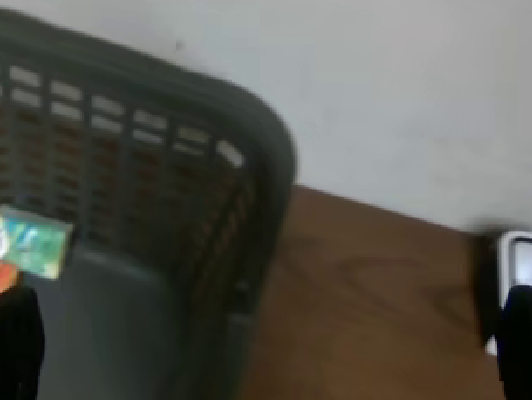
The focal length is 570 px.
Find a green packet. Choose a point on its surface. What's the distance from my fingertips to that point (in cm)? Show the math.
Where the fingertips would meet: pixel (257, 318), depth ≈ 9.5 cm
Green packet: pixel (25, 236), depth ≈ 52.8 cm
Forward = object depth − fingertip depth = 52.8 − 9.5 = 43.3 cm
Right of the fingertips ≈ -22.2 cm
Down from the fingertips ≈ 7.7 cm
Total distance = √(forward² + right² + down²) = √(43.3² + (-22.2)² + 7.7²) = 49.3 cm
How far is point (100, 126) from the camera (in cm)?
46.6
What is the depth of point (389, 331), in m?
0.629
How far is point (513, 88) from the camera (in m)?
0.561
